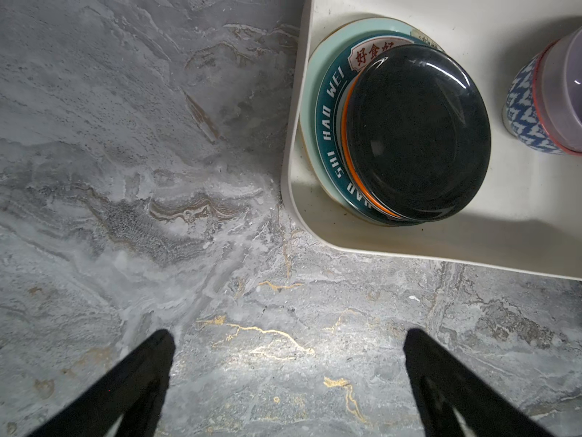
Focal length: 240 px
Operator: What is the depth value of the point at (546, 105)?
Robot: 233 millimetres
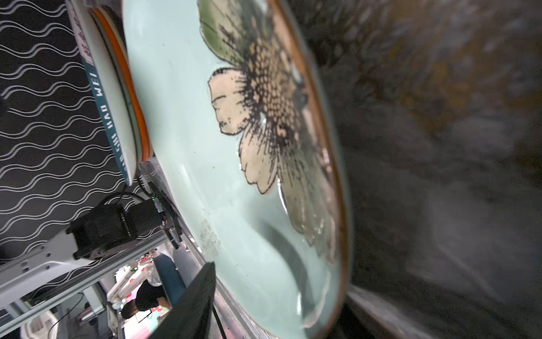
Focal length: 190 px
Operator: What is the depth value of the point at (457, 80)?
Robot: 33 millimetres
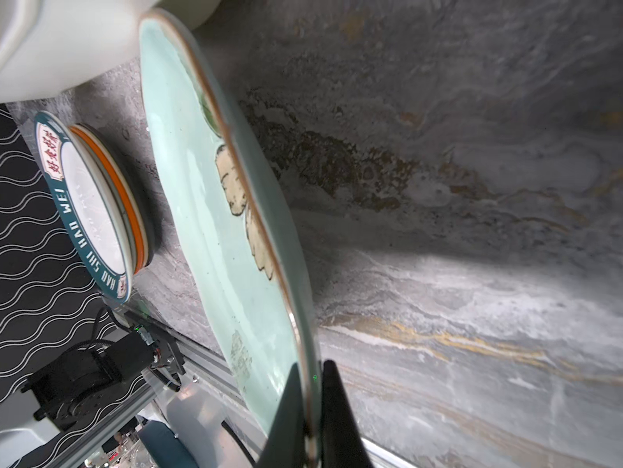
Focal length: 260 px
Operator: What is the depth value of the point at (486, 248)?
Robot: 100 millimetres
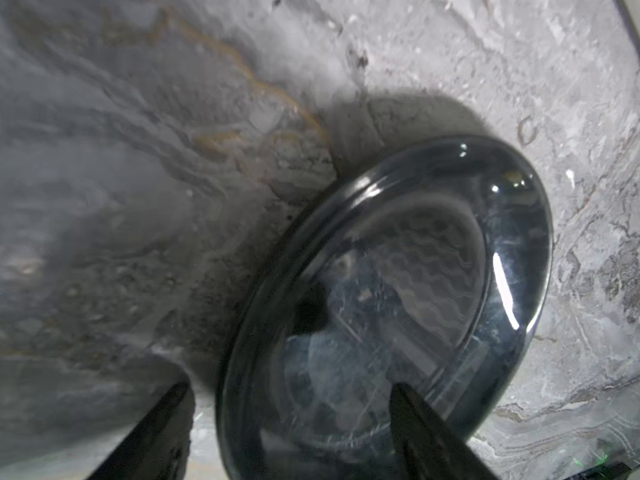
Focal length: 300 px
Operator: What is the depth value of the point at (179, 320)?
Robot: 88 millimetres
